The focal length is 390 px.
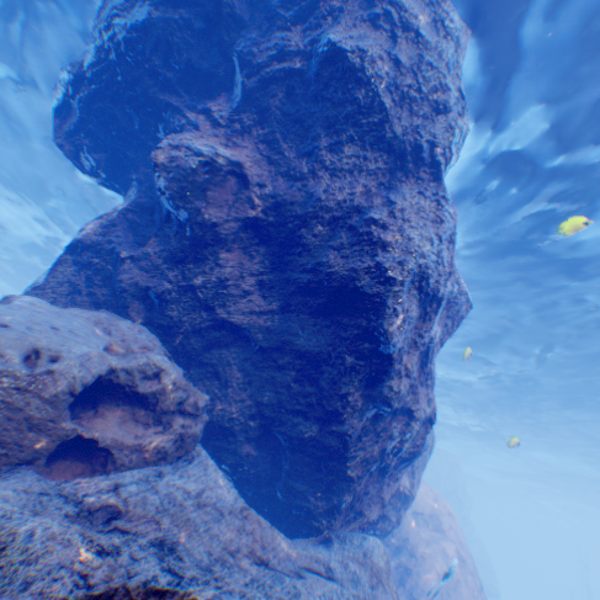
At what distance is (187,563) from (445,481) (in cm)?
4226

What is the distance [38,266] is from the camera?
28.3 metres

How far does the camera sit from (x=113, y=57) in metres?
6.47

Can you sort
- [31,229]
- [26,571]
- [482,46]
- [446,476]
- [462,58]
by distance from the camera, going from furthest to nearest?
[446,476] > [31,229] > [482,46] > [462,58] > [26,571]

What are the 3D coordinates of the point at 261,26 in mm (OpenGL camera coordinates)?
(-575, 4284, -6092)

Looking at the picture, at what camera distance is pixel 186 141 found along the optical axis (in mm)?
5882

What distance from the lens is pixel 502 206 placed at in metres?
10.9

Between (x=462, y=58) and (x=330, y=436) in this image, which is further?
(x=462, y=58)

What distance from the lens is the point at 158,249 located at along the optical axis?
6.18m

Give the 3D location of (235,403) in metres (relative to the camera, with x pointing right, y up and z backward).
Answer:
(-0.98, -1.62, -6.43)

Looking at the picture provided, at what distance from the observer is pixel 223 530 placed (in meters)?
4.33

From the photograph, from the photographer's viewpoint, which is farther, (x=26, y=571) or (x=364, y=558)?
(x=364, y=558)

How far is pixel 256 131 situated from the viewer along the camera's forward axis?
6246 mm

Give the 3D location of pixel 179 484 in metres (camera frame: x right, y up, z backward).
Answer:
(-1.34, -2.08, -4.70)

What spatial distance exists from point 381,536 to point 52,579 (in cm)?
797

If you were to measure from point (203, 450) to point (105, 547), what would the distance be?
9.22 ft

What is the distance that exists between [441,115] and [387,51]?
1.28 metres

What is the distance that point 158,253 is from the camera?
243 inches

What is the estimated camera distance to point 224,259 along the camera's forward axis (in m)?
6.09

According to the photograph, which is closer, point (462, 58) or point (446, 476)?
point (462, 58)

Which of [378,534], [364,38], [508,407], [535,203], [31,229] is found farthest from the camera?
[508,407]

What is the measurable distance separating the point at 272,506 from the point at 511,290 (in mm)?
11750

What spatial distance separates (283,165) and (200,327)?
2831 millimetres
